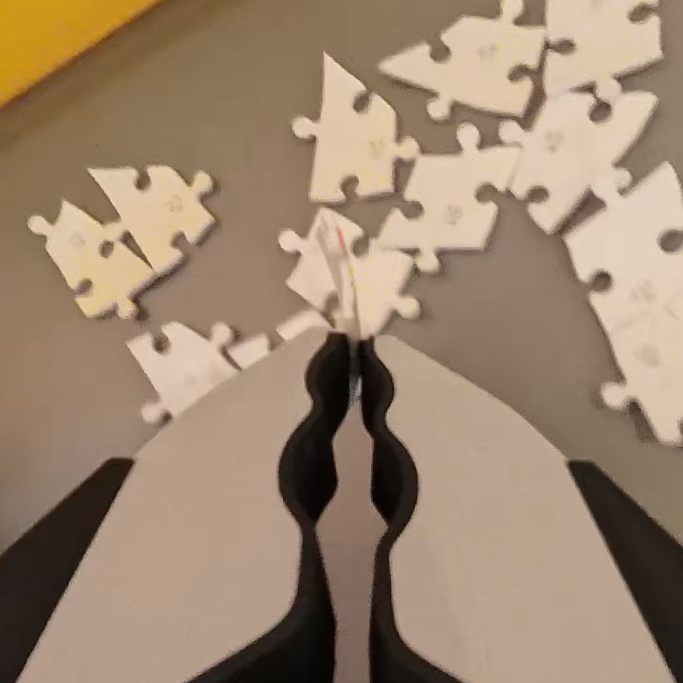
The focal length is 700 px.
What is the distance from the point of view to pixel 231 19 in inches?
8.61

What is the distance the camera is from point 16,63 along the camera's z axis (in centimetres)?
22.3

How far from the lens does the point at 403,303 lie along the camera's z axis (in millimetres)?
183

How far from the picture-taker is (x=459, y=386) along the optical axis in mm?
110

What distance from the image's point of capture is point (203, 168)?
0.696 feet

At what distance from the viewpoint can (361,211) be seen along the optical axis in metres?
0.195
